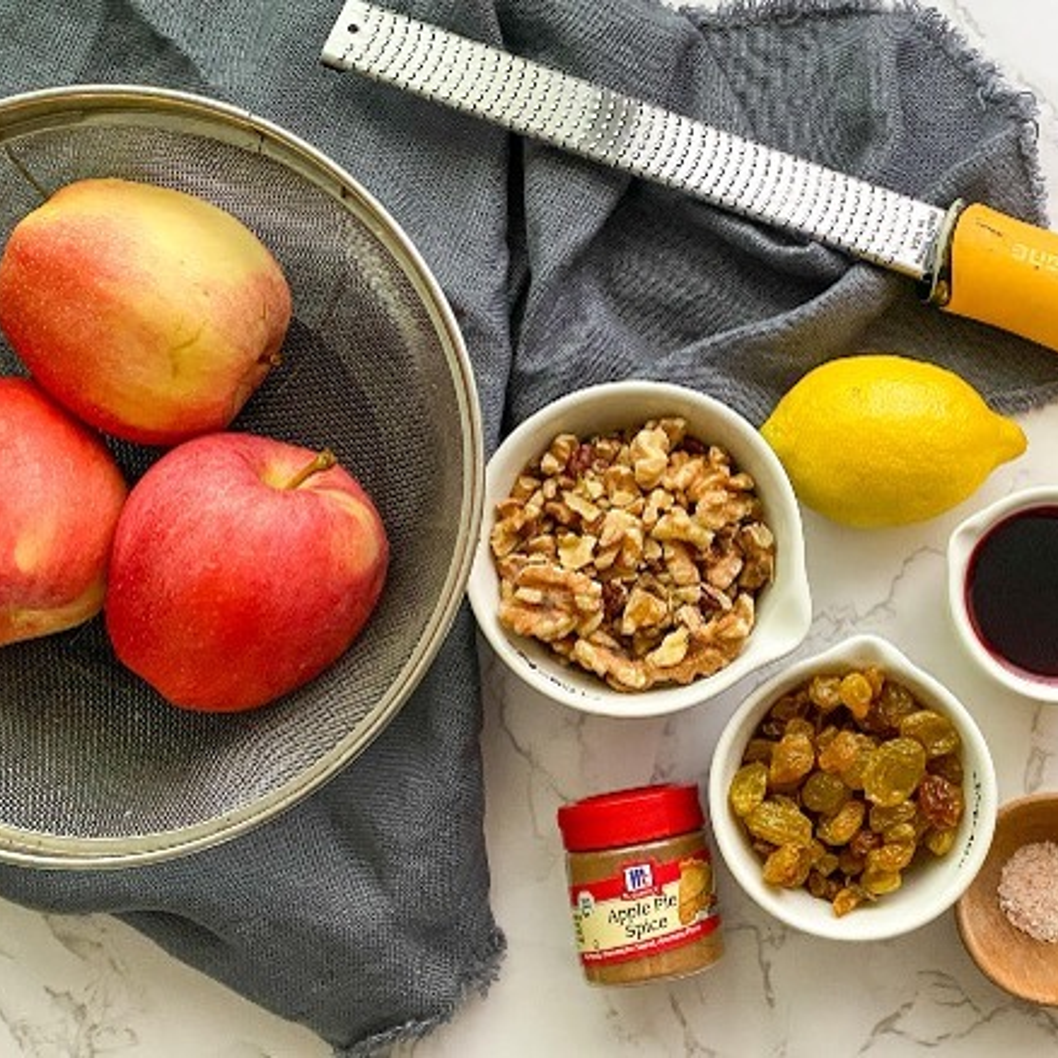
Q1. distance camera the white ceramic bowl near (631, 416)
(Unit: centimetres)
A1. Looking through the camera, the white ceramic bowl near (631, 416) is about 75.2 cm away.

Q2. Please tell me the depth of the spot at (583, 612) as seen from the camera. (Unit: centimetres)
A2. The distance from the camera to the spot at (583, 612) is 73.0 cm.

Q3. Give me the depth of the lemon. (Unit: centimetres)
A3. The camera is separated from the lemon by 73.2 cm.

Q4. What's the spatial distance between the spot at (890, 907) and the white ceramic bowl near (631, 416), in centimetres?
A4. In the real scene, the spot at (890, 907) and the white ceramic bowl near (631, 416) are separated by 16.9 cm, point to point.

